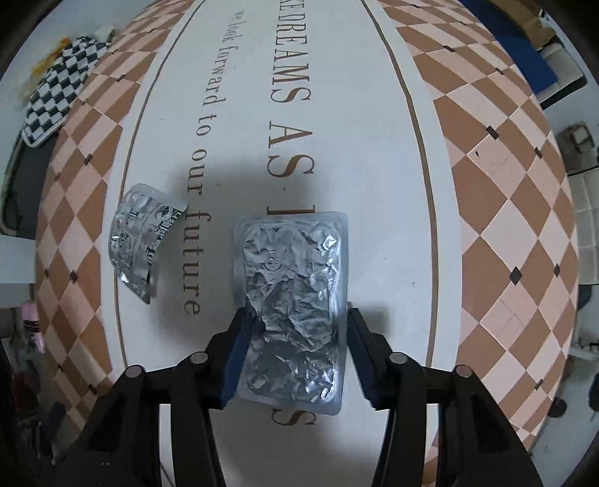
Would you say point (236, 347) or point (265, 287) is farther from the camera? In terms of distance to the camera, between point (236, 347) and point (265, 287) the larger belongs to point (265, 287).
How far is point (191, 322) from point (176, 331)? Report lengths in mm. Between point (191, 322) and point (176, 331), the distance is 12 mm.
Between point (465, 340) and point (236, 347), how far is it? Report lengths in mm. The Euclidean distance from point (236, 347) to point (465, 340) measures 114 mm.
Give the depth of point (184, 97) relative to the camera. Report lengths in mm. Point (184, 97) appears at a camera distance of 109 mm.
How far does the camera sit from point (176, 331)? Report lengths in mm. The photo places point (176, 331) at a depth of 105 mm.
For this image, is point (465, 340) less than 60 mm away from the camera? no
